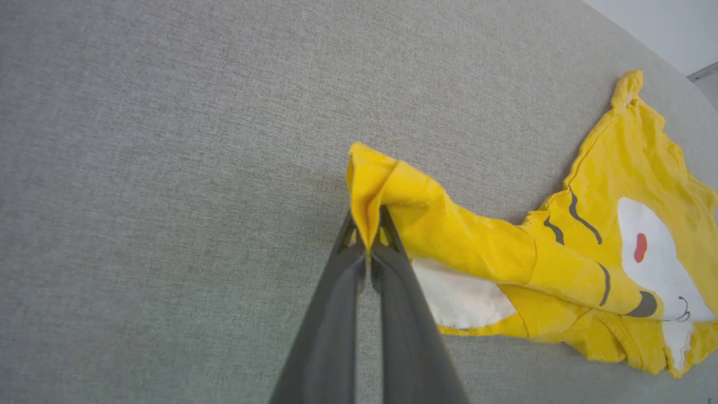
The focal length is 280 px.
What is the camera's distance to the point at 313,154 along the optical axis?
0.160 meters

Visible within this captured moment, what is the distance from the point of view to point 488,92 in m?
0.217

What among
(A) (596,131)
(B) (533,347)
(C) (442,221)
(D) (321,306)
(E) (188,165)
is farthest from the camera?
(A) (596,131)

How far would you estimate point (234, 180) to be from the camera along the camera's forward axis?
14.5cm

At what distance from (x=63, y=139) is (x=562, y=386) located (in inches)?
13.63

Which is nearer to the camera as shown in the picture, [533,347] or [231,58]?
[231,58]

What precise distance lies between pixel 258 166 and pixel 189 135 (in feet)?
0.124

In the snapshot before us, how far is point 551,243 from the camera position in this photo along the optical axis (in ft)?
0.501

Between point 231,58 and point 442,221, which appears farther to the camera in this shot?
point 231,58

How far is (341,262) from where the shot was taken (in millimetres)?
79

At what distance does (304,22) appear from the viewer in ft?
0.578

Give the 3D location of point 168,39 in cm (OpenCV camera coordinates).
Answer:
(-10.4, -8.3, 14.7)

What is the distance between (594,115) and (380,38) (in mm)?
230

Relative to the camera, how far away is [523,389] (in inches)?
7.31

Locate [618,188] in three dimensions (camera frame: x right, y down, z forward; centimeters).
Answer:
(23.6, -0.3, 23.8)

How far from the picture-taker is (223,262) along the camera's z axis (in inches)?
5.41

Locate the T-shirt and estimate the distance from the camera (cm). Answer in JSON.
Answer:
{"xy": [505, 252], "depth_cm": 13.6}

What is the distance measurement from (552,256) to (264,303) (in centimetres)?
15.6
